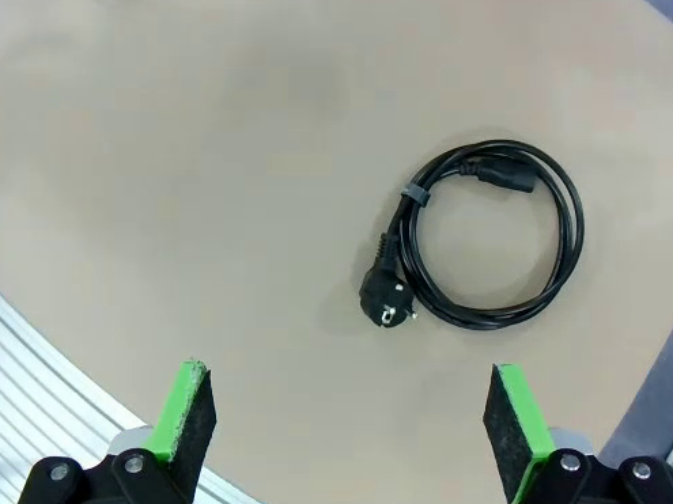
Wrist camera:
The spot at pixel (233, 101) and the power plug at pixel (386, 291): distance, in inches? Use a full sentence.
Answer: The segment joining the spot at pixel (233, 101) and the power plug at pixel (386, 291) has a length of 8.0 in.
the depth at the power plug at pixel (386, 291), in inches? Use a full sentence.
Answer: The estimated depth of the power plug at pixel (386, 291) from the camera is 13.8 in.
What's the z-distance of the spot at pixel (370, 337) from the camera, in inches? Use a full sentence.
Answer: From the lens, the spot at pixel (370, 337) is about 15.1 in away.
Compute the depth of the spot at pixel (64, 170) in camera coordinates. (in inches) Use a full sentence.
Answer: In camera coordinates, the spot at pixel (64, 170) has a depth of 15.8 in.
